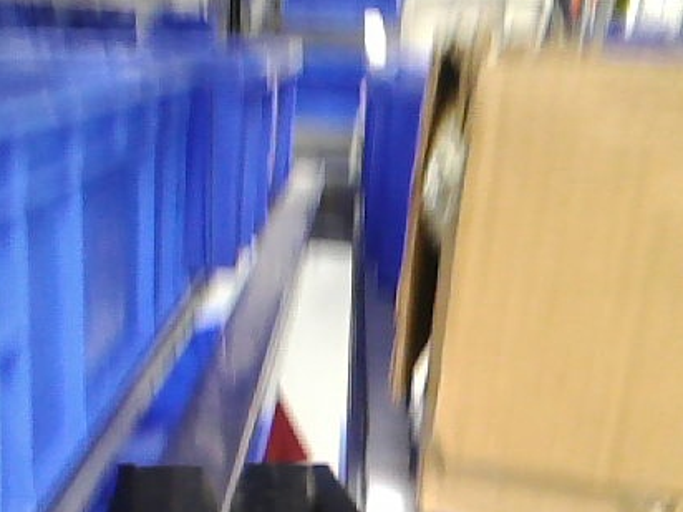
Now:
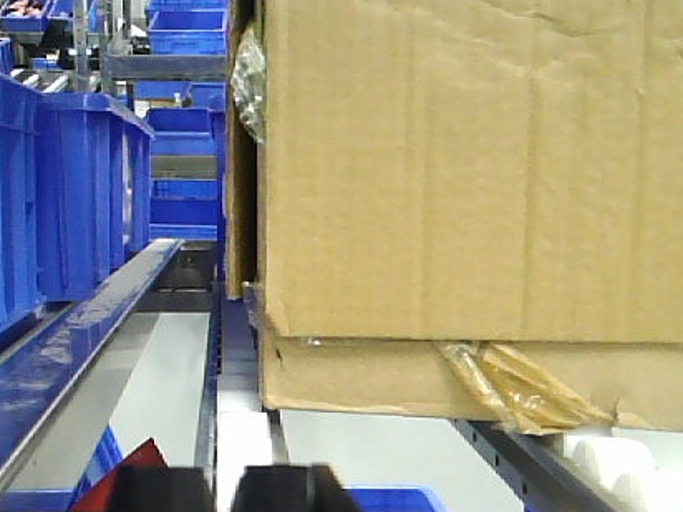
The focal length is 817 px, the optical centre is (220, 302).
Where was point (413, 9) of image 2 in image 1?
[651, 131]
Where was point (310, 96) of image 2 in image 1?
[512, 217]
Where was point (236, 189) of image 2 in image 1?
[411, 286]
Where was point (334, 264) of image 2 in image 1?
[515, 393]
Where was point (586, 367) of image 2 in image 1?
out of view
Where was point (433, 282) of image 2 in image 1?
[628, 427]
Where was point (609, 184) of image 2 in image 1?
out of view
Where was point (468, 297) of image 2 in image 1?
[666, 448]
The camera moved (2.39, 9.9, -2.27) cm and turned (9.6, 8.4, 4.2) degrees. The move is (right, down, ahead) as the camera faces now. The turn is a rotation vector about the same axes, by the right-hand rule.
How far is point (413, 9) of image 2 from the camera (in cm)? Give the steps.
Same point in image 1: (651, 131)
Lens distortion: small
Without the rotation = (651, 131) rotated by (-9.6, -8.4, -4.2) degrees = (493, 252)
Shift in y = 252 - 9 = 243 px
Pixels from centre = 252 - 302 = -50 px
Depth = (focal length * move down - pixels from centre * move ahead) / shift = (817 * 9.9 - (-50) * (-2.27)) / 243 = (8088.3 - 113.5) / 243 = 7974.8 / 243 = 32.8 cm
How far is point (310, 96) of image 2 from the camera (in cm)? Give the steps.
Same point in image 1: (512, 217)
Lens distortion: small
Without the rotation = (512, 217) rotated by (-9.6, -8.4, -4.2) degrees = (380, 339)
Shift in y = 339 - 96 = 243 px
Pixels from centre = 339 - 302 = 37 px
Depth = (focal length * move down - pixels from centre * move ahead) / shift = (817 * 9.9 - 37 * (-2.27)) / 243 = (8088.3 - (-83.99)) / 243 = 8172.29 / 243 = 33.6 cm
